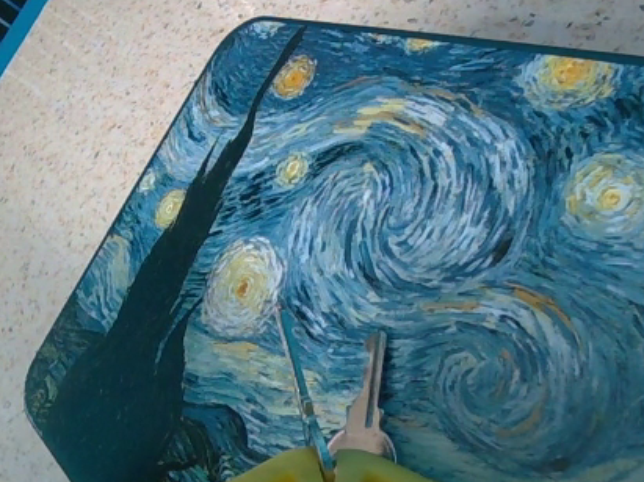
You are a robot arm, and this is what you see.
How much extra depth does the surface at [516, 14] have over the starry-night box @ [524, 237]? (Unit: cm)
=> 12.1 cm more distance.
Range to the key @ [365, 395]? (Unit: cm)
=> 10.5 cm from the camera.
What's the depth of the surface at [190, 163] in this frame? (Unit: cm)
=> Somewhere near 15.8 cm.
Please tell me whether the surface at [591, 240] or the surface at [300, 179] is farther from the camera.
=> the surface at [300, 179]
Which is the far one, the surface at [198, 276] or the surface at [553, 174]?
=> The surface at [198, 276] sits farther back.
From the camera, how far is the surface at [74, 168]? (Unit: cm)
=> 36.8 cm.
